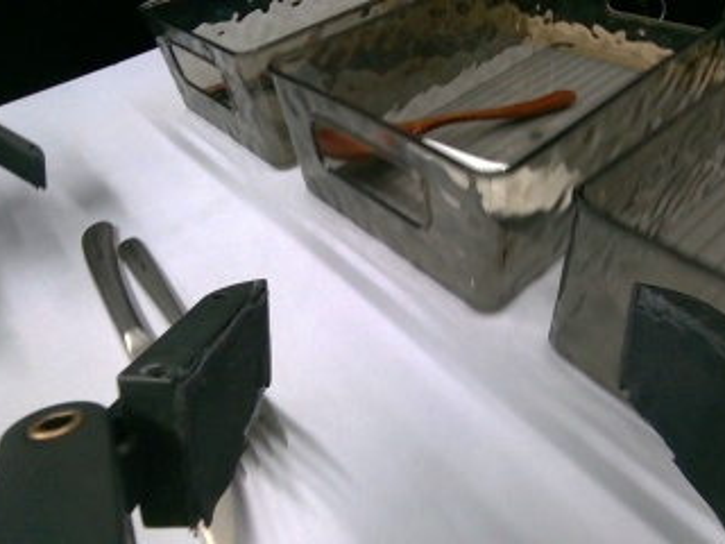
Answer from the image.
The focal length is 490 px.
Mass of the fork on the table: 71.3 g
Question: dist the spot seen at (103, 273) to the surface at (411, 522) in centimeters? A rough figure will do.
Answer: 21

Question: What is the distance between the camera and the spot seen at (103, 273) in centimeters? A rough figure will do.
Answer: 28

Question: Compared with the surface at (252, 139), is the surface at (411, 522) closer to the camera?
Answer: yep

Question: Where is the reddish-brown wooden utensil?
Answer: It is in the middle grey see-through bin.

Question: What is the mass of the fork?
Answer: 71.3 g

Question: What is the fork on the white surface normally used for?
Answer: It is used for picking up and eating food.

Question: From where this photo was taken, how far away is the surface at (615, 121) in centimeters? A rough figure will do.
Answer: 19

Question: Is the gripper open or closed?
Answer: Open

